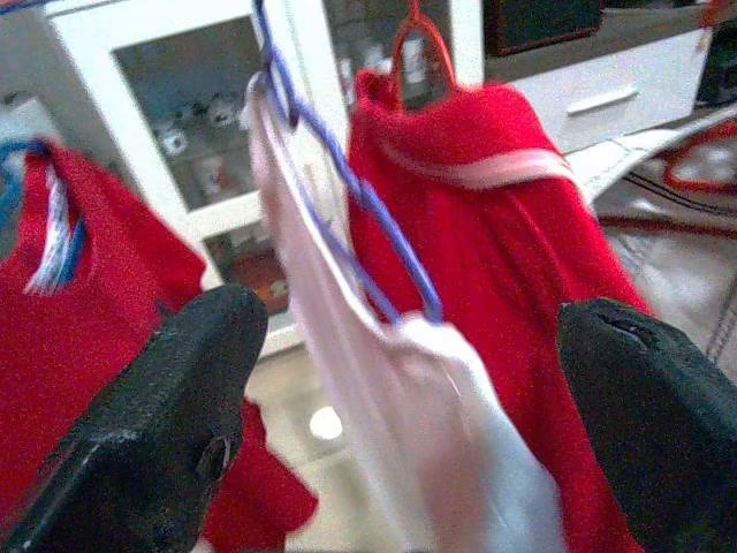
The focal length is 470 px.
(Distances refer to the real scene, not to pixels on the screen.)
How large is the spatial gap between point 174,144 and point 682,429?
3.099 ft

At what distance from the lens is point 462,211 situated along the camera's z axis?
0.674 ft

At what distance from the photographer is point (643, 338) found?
77 mm

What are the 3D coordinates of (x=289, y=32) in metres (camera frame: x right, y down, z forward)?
(-0.144, -0.428, 0.788)

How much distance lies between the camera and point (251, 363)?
0.303ft

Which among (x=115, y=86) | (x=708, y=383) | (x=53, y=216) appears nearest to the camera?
(x=708, y=383)

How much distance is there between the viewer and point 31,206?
0.264m

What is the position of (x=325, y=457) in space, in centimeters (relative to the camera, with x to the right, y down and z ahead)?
(-10.0, 36.6, 96.1)

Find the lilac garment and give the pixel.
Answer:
[381, 381]

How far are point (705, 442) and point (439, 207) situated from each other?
16.5 cm

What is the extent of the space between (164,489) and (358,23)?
92.7cm

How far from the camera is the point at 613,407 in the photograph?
0.265 ft

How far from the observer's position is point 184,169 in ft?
2.934

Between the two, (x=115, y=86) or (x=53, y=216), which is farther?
(x=115, y=86)

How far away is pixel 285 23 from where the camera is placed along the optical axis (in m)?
0.780

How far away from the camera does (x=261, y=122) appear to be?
0.780 ft

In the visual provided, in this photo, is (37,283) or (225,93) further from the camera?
(225,93)

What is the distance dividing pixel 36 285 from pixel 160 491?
23.0 cm
